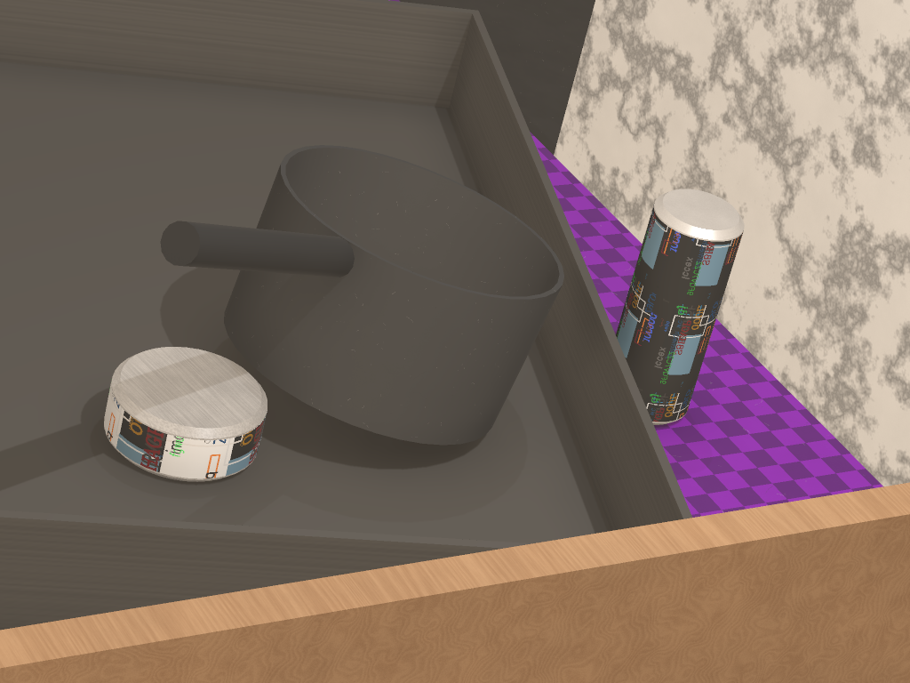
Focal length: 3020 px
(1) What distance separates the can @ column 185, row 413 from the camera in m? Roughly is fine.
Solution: ~1.6 metres
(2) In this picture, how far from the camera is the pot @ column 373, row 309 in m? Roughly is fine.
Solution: ~1.6 metres
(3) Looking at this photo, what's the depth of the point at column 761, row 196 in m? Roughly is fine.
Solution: ~2.1 metres
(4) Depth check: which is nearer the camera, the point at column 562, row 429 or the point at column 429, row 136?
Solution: The point at column 562, row 429
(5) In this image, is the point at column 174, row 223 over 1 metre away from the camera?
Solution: Yes
